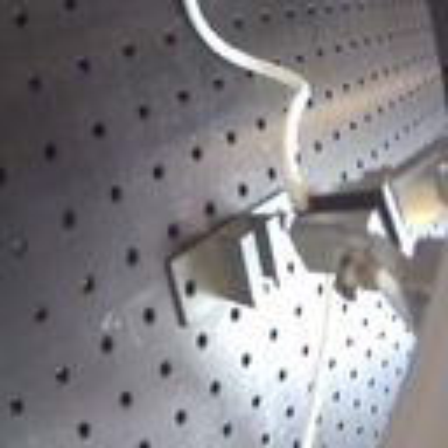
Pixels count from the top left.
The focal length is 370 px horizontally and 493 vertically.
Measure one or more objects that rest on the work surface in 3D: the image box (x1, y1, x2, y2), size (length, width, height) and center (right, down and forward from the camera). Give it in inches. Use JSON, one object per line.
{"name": "metal bracket", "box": [168, 192, 290, 326], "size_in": [3.5, 1.2, 1.1], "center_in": [0.6, 0.5, 8.0]}

